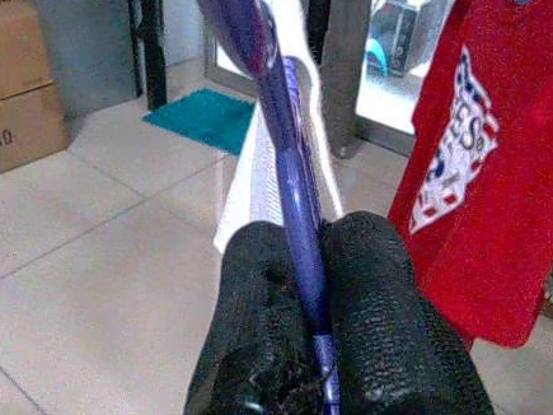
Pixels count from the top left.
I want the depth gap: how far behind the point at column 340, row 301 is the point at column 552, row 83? My estimate is 0.252 m.
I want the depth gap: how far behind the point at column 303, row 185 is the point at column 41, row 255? My estimate is 1.093 m.
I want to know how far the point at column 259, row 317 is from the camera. Estimated at 0.069 m.
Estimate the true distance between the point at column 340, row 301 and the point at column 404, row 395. 0.017 m
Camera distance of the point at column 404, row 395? The depth is 0.057 m.
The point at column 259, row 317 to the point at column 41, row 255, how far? Around 1.229 m.
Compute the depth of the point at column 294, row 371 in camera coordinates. It's about 0.064 m away.
